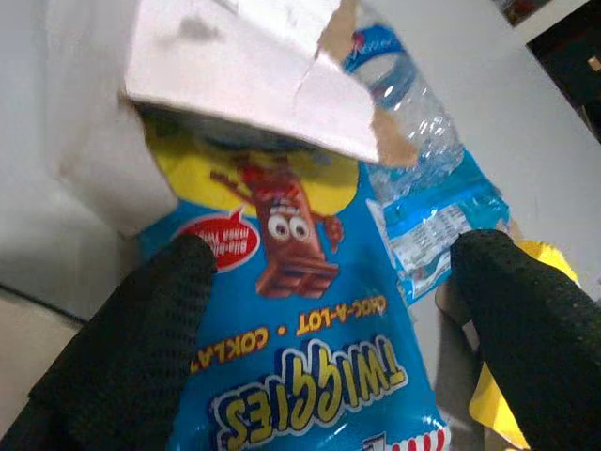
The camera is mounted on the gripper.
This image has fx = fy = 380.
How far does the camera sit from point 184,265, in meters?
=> Somewhere near 0.081 meters.
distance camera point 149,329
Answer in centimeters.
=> Approximately 6.5 centimeters.
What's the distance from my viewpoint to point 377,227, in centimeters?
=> About 15.4 centimeters.
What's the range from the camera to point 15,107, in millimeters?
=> Somewhere near 124 millimeters.
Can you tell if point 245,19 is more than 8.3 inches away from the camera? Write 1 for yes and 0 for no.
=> 0
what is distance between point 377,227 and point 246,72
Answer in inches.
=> Best guess: 3.0 inches.
